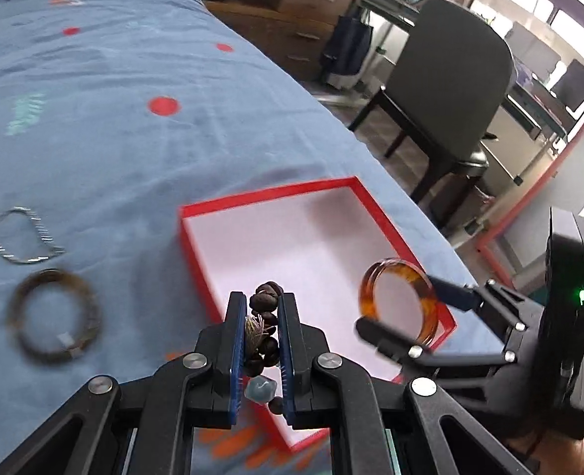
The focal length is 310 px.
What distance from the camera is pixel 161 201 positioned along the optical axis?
27.0cm

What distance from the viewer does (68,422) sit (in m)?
0.04

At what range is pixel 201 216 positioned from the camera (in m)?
0.27

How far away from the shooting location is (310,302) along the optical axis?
272 millimetres

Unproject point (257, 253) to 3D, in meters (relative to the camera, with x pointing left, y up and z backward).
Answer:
(0.032, -0.014, -0.280)

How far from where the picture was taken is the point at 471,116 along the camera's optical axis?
2.497 ft

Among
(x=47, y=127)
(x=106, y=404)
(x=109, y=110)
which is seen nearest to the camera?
(x=106, y=404)

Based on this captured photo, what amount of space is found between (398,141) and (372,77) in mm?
526

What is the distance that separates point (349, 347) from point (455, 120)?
2.798 ft

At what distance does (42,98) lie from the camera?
283 mm

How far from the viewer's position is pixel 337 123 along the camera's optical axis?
515mm

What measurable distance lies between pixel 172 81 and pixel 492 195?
4.486ft

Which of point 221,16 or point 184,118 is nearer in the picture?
point 184,118

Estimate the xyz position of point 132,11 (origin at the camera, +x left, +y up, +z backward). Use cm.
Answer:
(39.2, 57.6, -54.4)

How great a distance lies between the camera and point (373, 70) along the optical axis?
1621 mm

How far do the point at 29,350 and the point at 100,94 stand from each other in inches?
13.62

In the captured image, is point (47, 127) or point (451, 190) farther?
point (451, 190)

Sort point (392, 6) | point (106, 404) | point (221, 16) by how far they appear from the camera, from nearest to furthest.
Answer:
1. point (106, 404)
2. point (392, 6)
3. point (221, 16)

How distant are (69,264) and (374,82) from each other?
188.1 cm

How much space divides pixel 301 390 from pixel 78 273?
0.695ft

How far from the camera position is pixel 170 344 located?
0.20 metres

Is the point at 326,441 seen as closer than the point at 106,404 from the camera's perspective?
No

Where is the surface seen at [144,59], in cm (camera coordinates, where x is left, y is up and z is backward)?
(25.0, 30.8, -41.9)
